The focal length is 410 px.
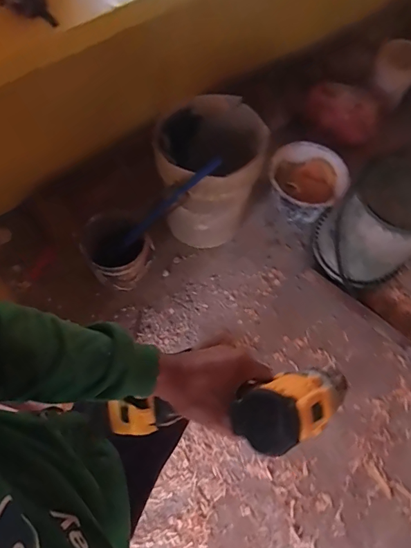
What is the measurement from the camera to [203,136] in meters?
1.256

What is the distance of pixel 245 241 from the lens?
1.429m

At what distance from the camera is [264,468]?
3.779ft

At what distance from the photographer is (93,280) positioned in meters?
1.230

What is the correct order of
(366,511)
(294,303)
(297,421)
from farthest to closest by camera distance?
(294,303) > (366,511) > (297,421)

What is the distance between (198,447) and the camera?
1.175 m

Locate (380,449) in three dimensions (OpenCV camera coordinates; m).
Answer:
(0.505, 0.509, 1.193)

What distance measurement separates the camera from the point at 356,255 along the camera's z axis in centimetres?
121.6

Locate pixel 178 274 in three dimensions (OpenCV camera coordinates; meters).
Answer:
(-0.092, 0.003, 1.383)

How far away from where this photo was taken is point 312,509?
44.29 inches

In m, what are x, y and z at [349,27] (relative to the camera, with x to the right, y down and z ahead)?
(0.618, -1.063, 1.813)

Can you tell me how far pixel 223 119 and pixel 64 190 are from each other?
0.548 m

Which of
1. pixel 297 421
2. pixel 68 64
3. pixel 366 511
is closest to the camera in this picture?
pixel 297 421

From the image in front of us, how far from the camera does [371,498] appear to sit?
1.137 m

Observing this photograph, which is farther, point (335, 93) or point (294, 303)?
point (335, 93)

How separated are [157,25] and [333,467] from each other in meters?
1.245

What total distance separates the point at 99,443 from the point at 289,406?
0.915ft

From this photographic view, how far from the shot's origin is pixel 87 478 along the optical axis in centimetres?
44.4

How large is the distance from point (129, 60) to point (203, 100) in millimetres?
264

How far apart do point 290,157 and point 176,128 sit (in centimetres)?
42.2

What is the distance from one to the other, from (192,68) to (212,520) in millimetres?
1317

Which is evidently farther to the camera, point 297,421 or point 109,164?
point 109,164

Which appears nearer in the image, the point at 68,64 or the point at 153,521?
the point at 68,64
